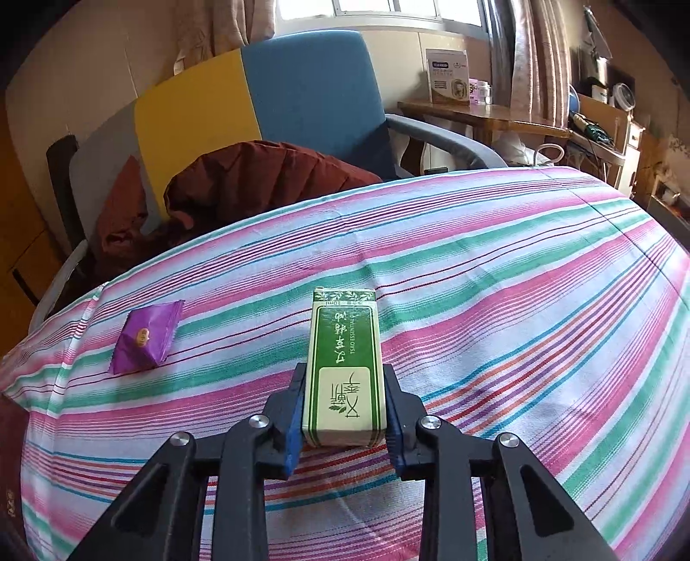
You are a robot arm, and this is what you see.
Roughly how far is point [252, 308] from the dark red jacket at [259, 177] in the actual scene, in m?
0.286 m
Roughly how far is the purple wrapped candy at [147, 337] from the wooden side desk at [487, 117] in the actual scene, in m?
0.832 m
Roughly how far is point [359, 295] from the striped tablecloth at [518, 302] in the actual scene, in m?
0.106 m
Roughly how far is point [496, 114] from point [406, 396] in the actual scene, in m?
0.903 m
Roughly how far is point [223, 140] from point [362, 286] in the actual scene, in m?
0.704 m
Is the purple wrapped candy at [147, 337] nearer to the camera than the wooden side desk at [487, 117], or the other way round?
the purple wrapped candy
